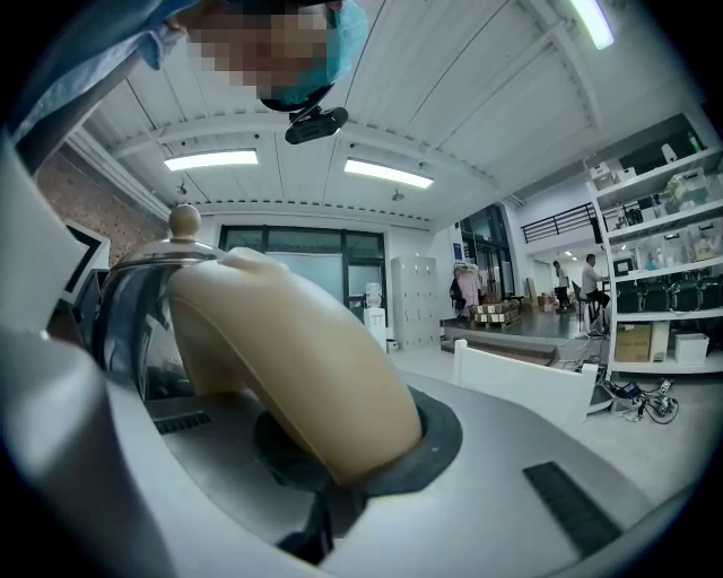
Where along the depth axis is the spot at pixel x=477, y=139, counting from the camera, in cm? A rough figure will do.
It's roughly 151 cm from the lens.

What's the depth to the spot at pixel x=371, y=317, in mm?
Somewhere near 2821 mm.

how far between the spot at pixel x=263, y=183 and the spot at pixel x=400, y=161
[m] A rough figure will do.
Just about 2.13 m.

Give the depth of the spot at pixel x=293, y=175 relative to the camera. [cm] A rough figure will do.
222 cm.

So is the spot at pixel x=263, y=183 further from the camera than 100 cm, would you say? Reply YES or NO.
YES

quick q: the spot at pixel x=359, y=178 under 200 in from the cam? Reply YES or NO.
YES

